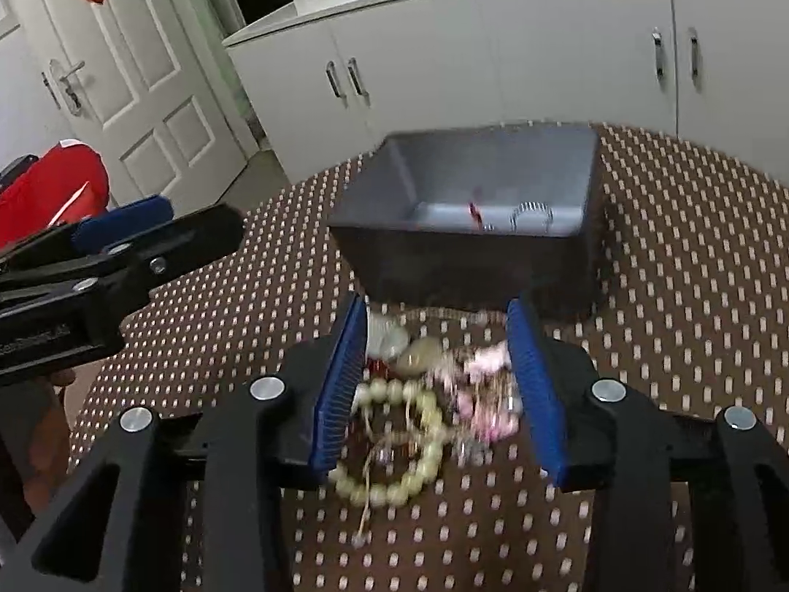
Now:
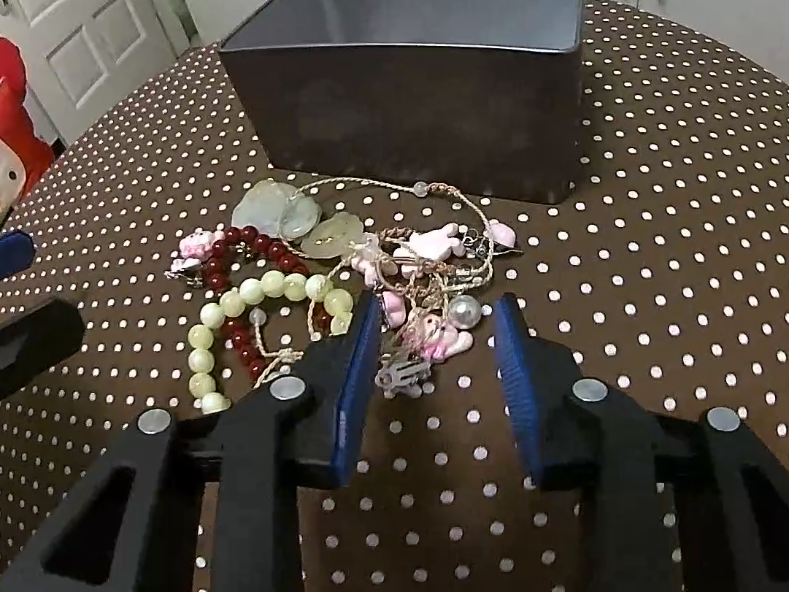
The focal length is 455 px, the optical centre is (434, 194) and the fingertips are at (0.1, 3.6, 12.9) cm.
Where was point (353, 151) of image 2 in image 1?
[431, 289]
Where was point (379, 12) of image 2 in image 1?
[444, 180]
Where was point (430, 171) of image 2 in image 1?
[489, 302]
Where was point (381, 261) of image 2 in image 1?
[456, 373]
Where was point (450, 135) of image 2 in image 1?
[502, 274]
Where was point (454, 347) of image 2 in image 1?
[506, 431]
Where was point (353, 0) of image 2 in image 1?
[423, 168]
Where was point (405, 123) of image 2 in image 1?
[468, 266]
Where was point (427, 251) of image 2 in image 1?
[487, 364]
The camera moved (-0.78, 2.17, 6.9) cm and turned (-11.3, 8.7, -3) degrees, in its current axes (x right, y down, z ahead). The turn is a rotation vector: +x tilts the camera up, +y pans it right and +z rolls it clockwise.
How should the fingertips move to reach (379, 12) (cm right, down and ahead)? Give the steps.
Match in image 1: (444, 180)
Lens distortion: too large to triangulate
Depth by eye: about 23.0 cm
Right of the camera: about -2.9 cm
Down from the camera: about -9.9 cm
Offset = (right, down, depth) - fingertips = (-2.9, -9.9, 23.0) - (0.1, 3.6, 12.9) = (-3.0, -13.5, 10.1) cm
Between the fingers? no
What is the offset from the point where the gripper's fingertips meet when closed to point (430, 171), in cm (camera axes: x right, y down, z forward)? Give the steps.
Match in image 1: (489, 302)
Lens distortion: too large to triangulate
Depth by eye: about 18.0 cm
Right of the camera = (x - centre x) * depth / focal length = (430 - 434) * 18.0 / 455 = -0.2 cm
Down from the camera = (y - centre y) * depth / focal length = (171 - 194) * 18.0 / 455 = -0.9 cm
Offset = (right, down, depth) - fingertips = (-0.2, -0.9, 18.0) - (0.1, 3.6, 12.9) = (-0.3, -4.5, 5.1) cm
Between the fingers? no
